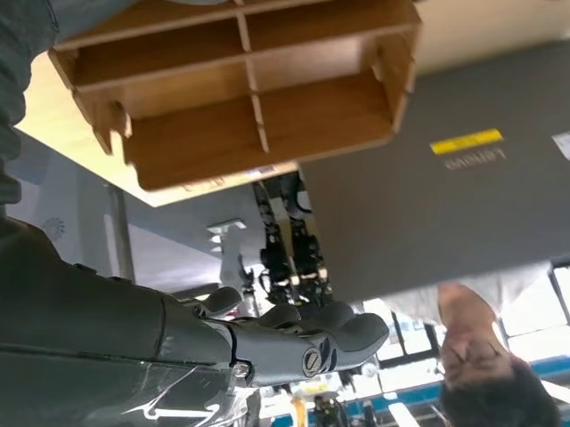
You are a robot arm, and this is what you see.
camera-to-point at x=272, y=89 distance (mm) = 310
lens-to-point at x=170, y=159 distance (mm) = 308
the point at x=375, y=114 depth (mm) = 294
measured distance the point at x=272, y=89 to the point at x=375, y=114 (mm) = 85
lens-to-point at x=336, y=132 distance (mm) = 292
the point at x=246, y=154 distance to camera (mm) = 300
